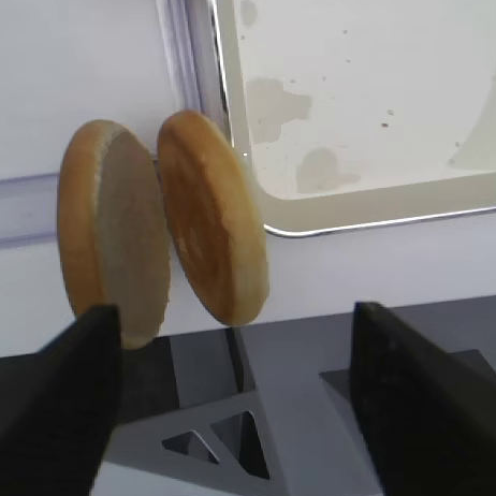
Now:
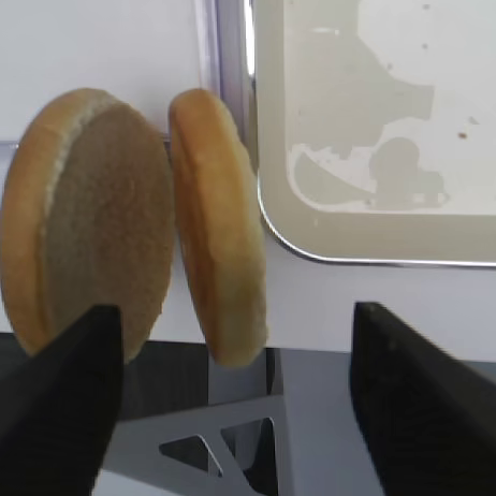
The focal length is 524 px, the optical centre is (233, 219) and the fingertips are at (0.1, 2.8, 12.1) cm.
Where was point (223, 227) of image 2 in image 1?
[232, 205]
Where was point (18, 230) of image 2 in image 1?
[76, 227]
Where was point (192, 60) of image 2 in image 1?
[165, 92]
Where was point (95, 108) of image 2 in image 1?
[112, 133]
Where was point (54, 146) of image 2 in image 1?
[91, 163]
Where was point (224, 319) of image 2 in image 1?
[239, 277]
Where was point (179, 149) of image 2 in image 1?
[179, 157]
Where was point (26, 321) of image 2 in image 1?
[87, 299]
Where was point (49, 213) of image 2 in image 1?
[97, 214]
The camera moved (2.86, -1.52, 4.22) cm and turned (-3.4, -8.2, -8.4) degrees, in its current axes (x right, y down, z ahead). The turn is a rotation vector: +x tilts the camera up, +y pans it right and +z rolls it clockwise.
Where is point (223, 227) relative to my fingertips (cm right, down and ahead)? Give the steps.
Same point in image 1: (232, 205)
Lens distortion: small
With the camera's turn undone = (232, 205) rotated by (3.4, 8.2, 8.4) degrees = (312, 179)
Shift in x = 312 - 223 = 89 px
Pixels from centre = 312 - 233 = 79 px
Depth = (focal length * move right - pixels from centre * move ahead) / shift = (524 * 2.86 - 79 * 4.22) / 89 = (1498.64 - 333.38) / 89 = 1165.26 / 89 = 13.1 cm
Right of the camera = (x - centre x) * depth / focal length = (223 - 233) * 13.1 / 524 = -0.2 cm
Down from the camera = (y - centre y) * depth / focal length = (227 - 219) * 13.1 / 524 = 0.2 cm
Offset = (right, down, depth) - fingertips = (-0.2, 0.2, 13.1) - (0.1, 2.8, 12.1) = (-0.3, -2.6, 1.0) cm
If I closed now, would that point be between the fingertips? no
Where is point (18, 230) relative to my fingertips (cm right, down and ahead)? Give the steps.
Same point in image 1: (76, 227)
Lens distortion: small
With the camera's turn undone = (76, 227) rotated by (3.4, 8.2, 8.4) degrees = (157, 179)
Shift in x = 157 - 18 = 139 px
Pixels from centre = 157 - 233 = -76 px
Depth = (focal length * move right - pixels from centre * move ahead) / shift = (524 * 2.86 - (-76) * 4.22) / 139 = (1498.64 - (-320.72)) / 139 = 1819.36 / 139 = 13.1 cm
Right of the camera = (x - centre x) * depth / focal length = (18 - 233) * 13.1 / 524 = -5.4 cm
Down from the camera = (y - centre y) * depth / focal length = (230 - 219) * 13.1 / 524 = 0.3 cm
Offset = (right, down, depth) - fingertips = (-5.4, 0.3, 13.1) - (0.1, 2.8, 12.1) = (-5.5, -2.5, 1.0) cm
If I closed now, would that point be between the fingertips? no
